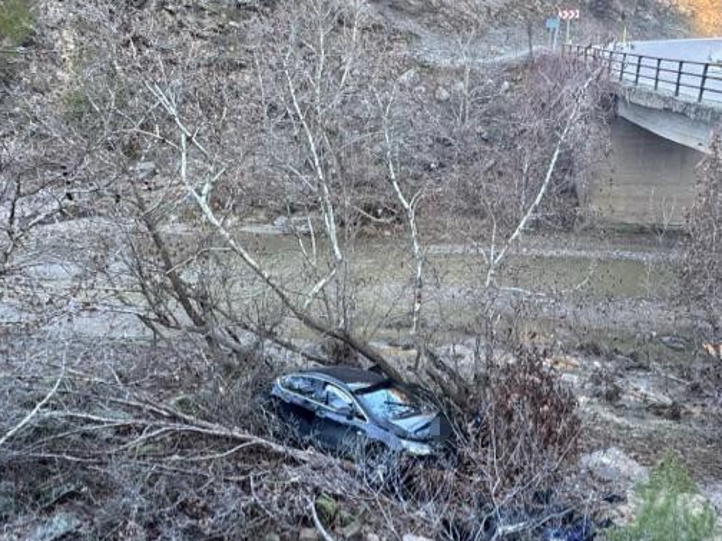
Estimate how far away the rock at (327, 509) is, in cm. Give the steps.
Edge pixels: (327, 495), (327, 524)
Physical size ≈ 34.1 cm
Size in the image = 524 - 495 = 29 px
Focal length ≈ 680 px
Depth = focal length × physical size / size in the image = 680 × 34.1 / 29 = 799.6 cm
